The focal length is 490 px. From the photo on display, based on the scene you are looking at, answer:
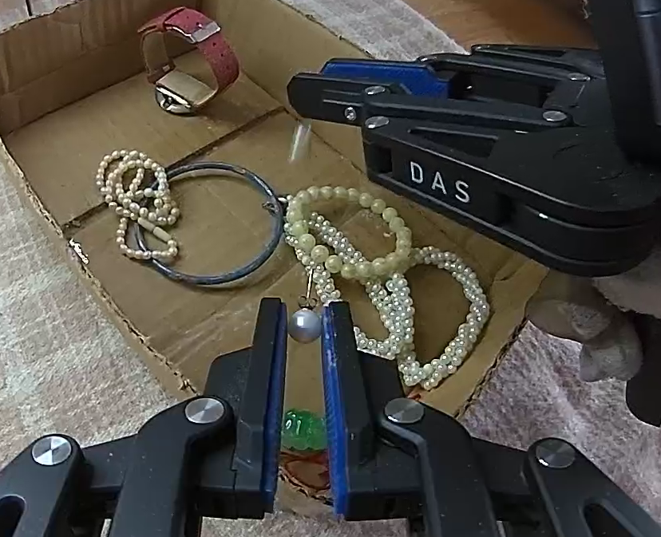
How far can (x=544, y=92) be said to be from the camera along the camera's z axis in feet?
0.522

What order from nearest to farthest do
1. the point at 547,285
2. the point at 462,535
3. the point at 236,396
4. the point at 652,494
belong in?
the point at 462,535 → the point at 236,396 → the point at 547,285 → the point at 652,494

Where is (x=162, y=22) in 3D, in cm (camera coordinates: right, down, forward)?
(-8.4, -12.2, 21.5)

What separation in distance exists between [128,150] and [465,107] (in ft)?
0.578

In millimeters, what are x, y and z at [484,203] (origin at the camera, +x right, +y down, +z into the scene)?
(37, -15, 114)

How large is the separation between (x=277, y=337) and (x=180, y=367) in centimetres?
10.1

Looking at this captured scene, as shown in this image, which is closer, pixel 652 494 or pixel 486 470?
pixel 486 470

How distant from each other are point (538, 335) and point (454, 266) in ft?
0.217

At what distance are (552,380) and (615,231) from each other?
0.558ft

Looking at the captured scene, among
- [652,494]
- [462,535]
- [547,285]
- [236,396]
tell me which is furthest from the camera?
[652,494]

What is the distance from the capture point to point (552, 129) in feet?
0.402

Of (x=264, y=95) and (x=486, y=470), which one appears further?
(x=264, y=95)

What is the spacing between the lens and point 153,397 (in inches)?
7.35

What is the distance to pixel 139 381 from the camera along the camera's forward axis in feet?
0.617

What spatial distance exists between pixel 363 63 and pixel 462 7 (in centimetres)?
116.4

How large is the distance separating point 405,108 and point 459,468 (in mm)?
109

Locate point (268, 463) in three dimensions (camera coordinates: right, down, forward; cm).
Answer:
(-1.0, 3.3, 7.8)

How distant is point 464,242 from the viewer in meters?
0.255

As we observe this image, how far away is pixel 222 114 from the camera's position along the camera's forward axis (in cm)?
26.5

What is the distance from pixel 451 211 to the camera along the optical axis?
0.124 meters

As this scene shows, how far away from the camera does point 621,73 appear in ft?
0.286

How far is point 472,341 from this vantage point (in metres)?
0.197

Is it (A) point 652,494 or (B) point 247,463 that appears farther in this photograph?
(A) point 652,494
